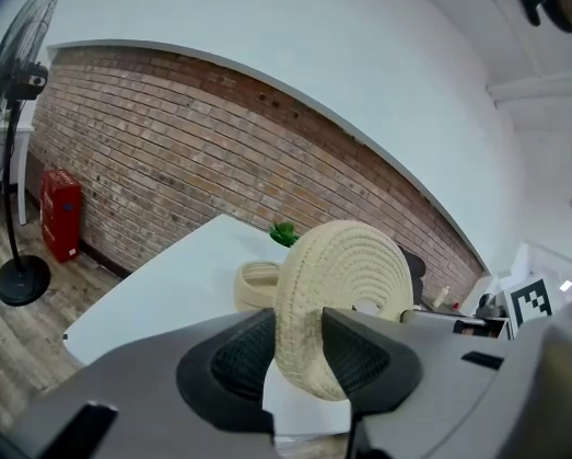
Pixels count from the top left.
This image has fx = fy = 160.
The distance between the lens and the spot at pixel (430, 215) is 99.1 centimetres.
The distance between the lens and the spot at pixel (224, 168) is 79.8 centimetres.
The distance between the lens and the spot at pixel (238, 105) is 71.0 centimetres.
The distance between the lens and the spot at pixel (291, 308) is 9.7 centimetres.
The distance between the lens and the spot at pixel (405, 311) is 14.9 centimetres.
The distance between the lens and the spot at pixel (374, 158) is 84.3 centimetres.
